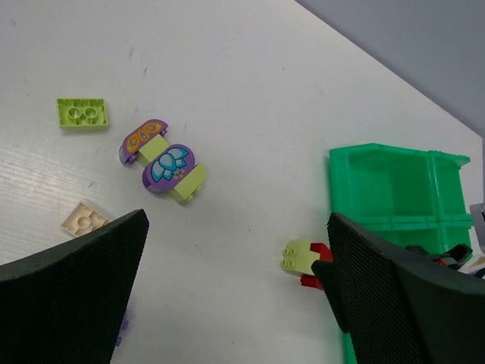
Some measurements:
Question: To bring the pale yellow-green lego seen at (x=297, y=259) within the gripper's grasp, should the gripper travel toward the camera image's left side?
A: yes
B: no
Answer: B

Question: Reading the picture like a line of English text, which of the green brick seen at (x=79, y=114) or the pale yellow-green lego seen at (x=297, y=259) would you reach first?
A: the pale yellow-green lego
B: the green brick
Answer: B

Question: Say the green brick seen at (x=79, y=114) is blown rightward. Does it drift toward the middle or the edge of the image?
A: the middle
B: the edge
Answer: A

